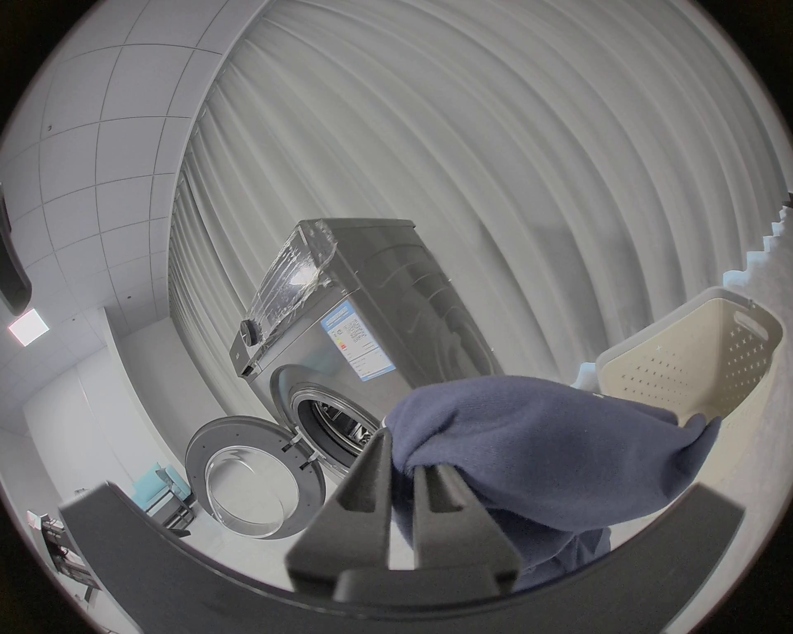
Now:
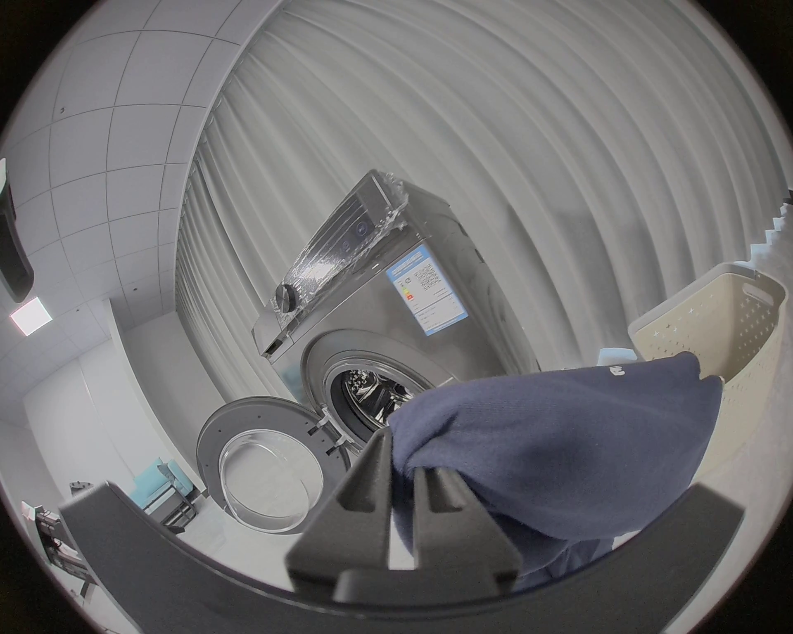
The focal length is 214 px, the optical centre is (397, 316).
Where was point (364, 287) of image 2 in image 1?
[306, 333]
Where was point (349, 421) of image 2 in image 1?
[320, 439]
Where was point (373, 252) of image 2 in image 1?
[307, 303]
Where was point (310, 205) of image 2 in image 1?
[288, 222]
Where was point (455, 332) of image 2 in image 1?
[385, 381]
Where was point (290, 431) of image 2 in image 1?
[267, 448]
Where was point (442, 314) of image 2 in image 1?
[371, 365]
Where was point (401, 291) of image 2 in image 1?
[335, 341]
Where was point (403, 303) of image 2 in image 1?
[339, 351]
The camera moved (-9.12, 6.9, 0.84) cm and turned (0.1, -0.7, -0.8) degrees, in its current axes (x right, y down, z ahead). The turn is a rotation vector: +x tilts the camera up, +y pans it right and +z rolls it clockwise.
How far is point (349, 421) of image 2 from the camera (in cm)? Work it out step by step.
In image 1: (320, 439)
Lens distortion: too large to triangulate
Depth: about 54.0 cm
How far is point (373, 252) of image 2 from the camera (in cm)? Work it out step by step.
In image 1: (307, 303)
Lens distortion: small
Without the rotation = (307, 303) rotated by (-0.1, 0.7, 0.8) degrees = (310, 302)
Disparity in x = 310 - 373 = -63 px
Pixels from centre = 310 - 397 = -87 px
Depth = (focal length * move right - pixels from centre * move ahead) / disparity = (214 * (-9.12) - (-87) * 0.84) / (-63) = (-1951.68 - (-73.08)) / (-63) = -1878.6 / (-63) = 29.8 cm
